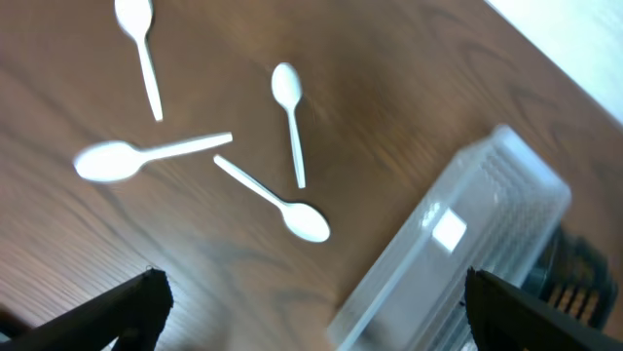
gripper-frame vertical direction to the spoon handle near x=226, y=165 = down
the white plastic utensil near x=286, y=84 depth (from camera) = 41.6 cm
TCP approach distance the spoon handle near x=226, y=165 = 28.2 cm
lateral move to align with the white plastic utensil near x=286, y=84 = 3.6 cm left
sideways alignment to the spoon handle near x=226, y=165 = 10.7 cm left
